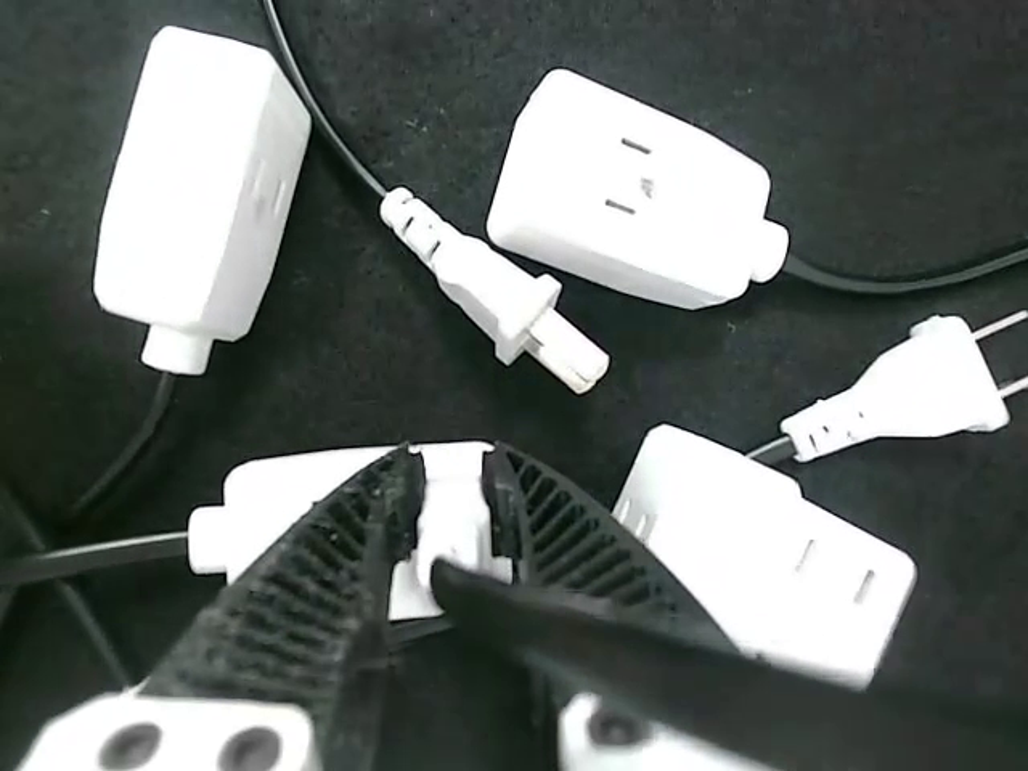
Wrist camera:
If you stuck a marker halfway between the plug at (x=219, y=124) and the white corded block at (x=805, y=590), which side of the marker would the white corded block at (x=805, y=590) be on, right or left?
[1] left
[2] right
[2] right
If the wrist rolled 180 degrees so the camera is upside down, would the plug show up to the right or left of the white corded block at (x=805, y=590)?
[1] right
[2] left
[1] right
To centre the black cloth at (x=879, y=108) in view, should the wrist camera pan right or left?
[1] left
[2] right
[2] right
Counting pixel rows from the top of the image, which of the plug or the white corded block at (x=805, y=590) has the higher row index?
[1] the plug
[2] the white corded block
[2] the white corded block
